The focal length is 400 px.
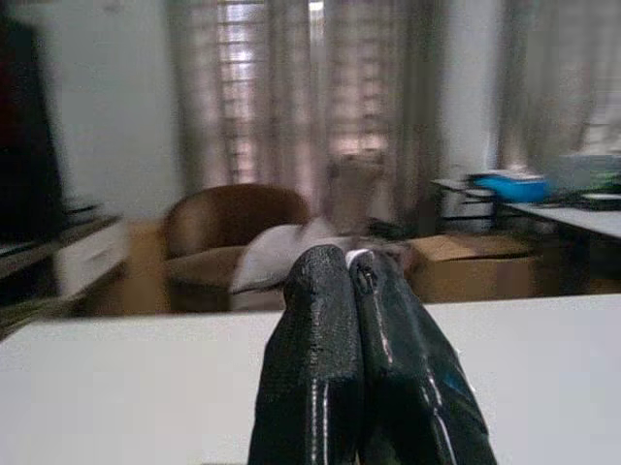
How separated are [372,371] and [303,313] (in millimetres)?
15

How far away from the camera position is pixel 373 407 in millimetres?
62

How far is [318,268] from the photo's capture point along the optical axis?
0.078 m

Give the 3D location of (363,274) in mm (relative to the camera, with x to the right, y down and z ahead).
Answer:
(10, 8, 78)

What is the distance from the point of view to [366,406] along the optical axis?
6.2cm

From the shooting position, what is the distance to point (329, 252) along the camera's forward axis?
8.5cm

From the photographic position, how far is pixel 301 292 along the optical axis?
0.072m

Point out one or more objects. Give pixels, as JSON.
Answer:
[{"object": "brown chair", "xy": [224, 218]}]

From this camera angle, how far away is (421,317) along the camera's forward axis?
0.222 ft

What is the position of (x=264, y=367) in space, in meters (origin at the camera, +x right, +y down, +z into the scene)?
(-0.008, 0.023, 0.066)

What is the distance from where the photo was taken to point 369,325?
69mm

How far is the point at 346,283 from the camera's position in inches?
3.05
